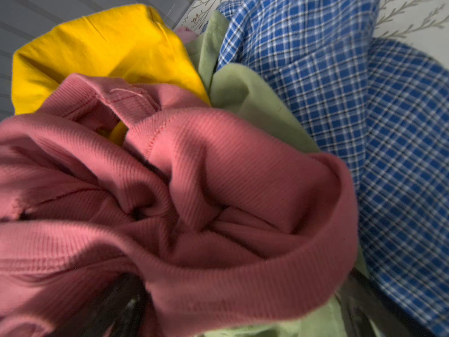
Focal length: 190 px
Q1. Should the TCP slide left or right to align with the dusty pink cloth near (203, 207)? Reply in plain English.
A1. In this image, the dusty pink cloth near (203, 207) sits on the gripper's left.

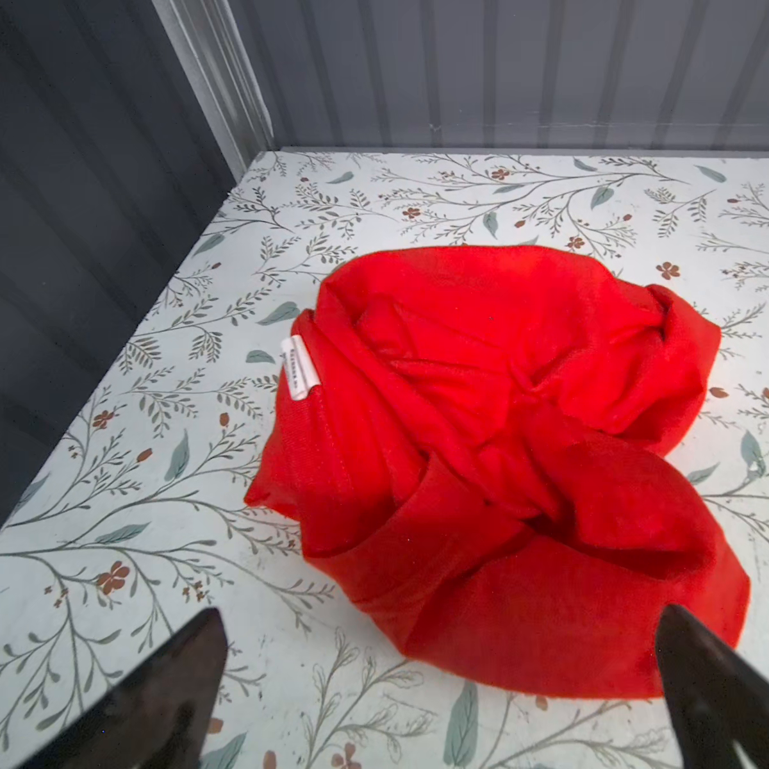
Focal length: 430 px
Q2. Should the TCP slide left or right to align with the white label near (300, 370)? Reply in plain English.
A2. In this image, the white label near (300, 370) sits on the gripper's left.

